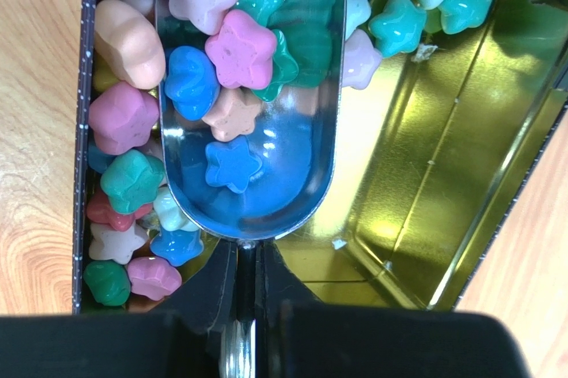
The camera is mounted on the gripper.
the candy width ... 2 cm.
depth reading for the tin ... 19 cm.
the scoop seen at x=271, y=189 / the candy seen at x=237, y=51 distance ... 4 cm.
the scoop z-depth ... 12 cm.
